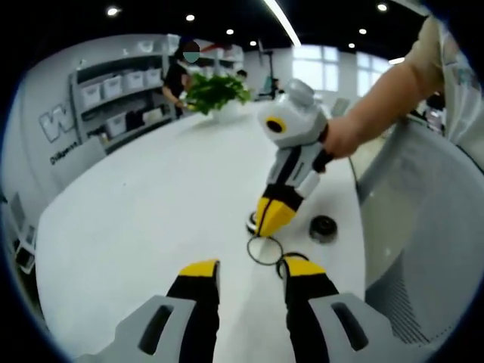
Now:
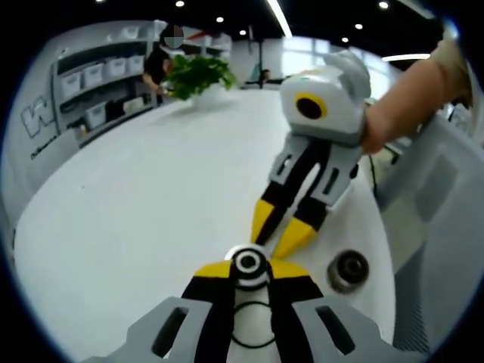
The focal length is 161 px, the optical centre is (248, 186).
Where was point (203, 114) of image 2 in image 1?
[223, 127]
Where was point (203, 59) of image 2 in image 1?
[220, 77]
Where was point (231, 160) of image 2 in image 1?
[247, 164]
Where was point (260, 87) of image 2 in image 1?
[272, 98]
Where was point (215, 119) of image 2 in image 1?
[233, 132]
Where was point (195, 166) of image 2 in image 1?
[221, 168]
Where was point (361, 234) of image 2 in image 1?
[337, 209]
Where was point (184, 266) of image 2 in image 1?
[218, 224]
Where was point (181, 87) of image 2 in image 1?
[201, 103]
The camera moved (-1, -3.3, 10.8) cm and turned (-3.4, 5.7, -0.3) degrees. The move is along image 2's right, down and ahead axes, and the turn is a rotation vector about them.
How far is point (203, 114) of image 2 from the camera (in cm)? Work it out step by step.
Same point in image 1: (223, 127)
Lens distortion: too large to triangulate
Depth ~ 60.4 cm
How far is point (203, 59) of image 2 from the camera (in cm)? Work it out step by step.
Same point in image 1: (220, 77)
Lens distortion: too large to triangulate
Depth ~ 52.8 cm
